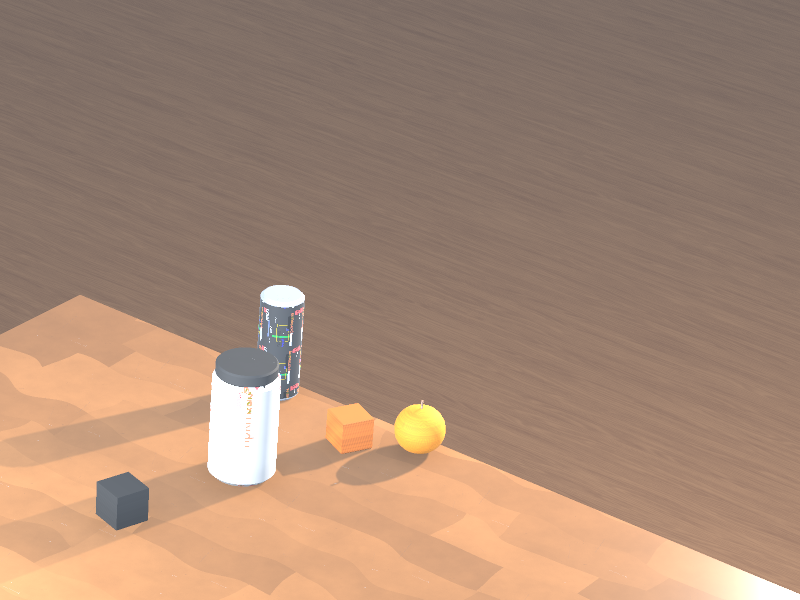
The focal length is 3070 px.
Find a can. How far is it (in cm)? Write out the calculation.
Pixel: (283, 333)
Opposite edges: (258, 341), (301, 344)
Size in pixels = √((301 − 258)² + (344 − 341)²) = 43 px
Actual size ≈ 5.1 cm
Depth = focal length × actual size ÷ size in pixels = 3070 × 5.1 ÷ 43 = 364.1 cm
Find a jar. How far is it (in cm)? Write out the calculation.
Pixel: (244, 416)
Opposite edges: (239, 485), (248, 348)
Size in pixels = √((248 − 239)² + (485 − 348)²) = 137 px
Actual size ≈ 15.7 cm
Depth = focal length × actual size ÷ size in pixels = 3070 × 15.7 ÷ 137 = 351.8 cm
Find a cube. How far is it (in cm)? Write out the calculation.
Pixel: (349, 428)
Opposite edges: (326, 433), (373, 424)
Size in pixels = √((373 − 326)² + (433 − 424)²) = 48 px
Actual size ≈ 5.8 cm
Depth = focal length × actual size ÷ size in pixels = 3070 × 5.8 ÷ 48 = 371.0 cm
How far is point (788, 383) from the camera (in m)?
5.798
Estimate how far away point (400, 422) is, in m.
3.583
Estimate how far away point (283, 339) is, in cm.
365.2
